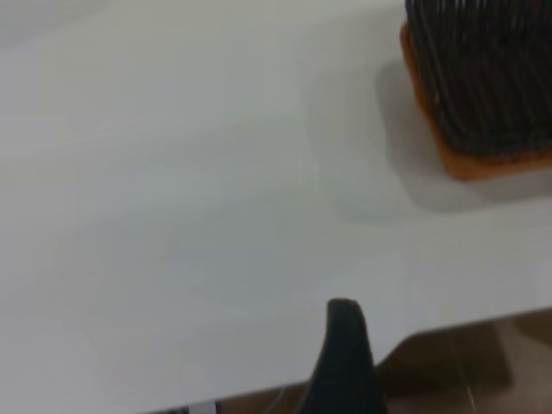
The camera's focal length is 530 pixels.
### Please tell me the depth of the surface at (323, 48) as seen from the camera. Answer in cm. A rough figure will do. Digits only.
66

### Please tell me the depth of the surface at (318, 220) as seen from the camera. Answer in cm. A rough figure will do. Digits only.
56

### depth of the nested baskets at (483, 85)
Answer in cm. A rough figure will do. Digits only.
55

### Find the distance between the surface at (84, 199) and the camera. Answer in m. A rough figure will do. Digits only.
0.58

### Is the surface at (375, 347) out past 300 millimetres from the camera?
Yes

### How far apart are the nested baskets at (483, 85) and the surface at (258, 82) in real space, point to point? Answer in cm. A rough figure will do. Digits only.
25

